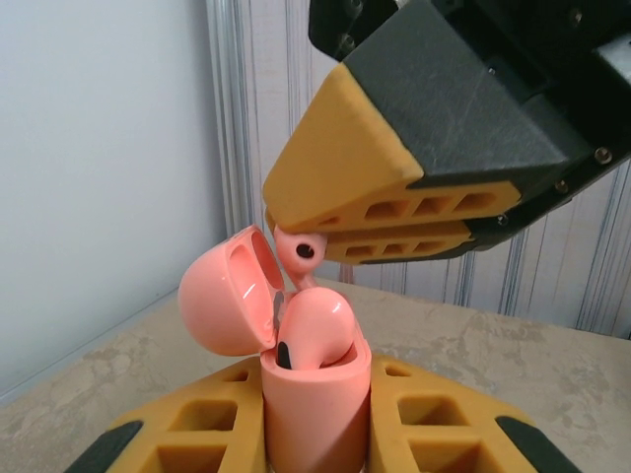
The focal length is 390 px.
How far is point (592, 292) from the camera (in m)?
0.60
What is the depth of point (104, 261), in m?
0.64
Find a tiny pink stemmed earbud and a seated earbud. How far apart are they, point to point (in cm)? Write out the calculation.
Tiny pink stemmed earbud: at (301, 251), depth: about 10.1 cm
Seated earbud: at (316, 332), depth: about 7.3 cm
Gap in the image plane: about 1.5 cm
Depth gap = 10.1 - 7.3 = 2.8 cm
Straight-line distance = sqrt(gap in the image plane^2 + depth gap^2) = sqrt(1.5^2 + 2.8^2) = 3.2 cm
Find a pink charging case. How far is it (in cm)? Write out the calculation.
Pixel: (231, 285)
Opposite edges: (210, 250), (260, 351)
Apparent size = sqrt((260 - 210)^2 + (351 - 250)^2) = 113 px
Actual size: about 2.1 cm
Distance from the camera = focal length * actual size / apparent size = 390 * 2.1 / 113 = 7.2 cm
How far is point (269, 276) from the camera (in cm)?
9.7
